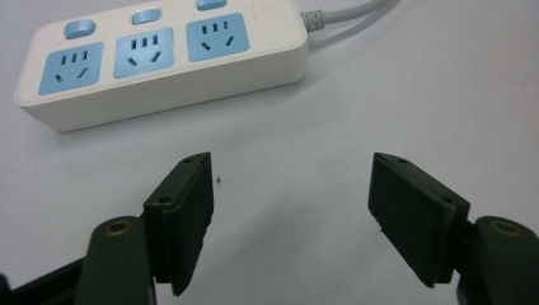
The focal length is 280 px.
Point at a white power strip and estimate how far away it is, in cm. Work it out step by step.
Pixel: (154, 56)
Endpoints: (18, 86), (302, 24)
Span in pixels = √((302 − 18)² + (86 − 24)²) = 291 px
True span ≈ 16.4 cm
Depth = focal length × true span / span in pixels = 280 × 16.4 / 291 = 15.8 cm
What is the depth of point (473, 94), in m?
0.167
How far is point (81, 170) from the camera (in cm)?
16.2
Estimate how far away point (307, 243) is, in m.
0.134
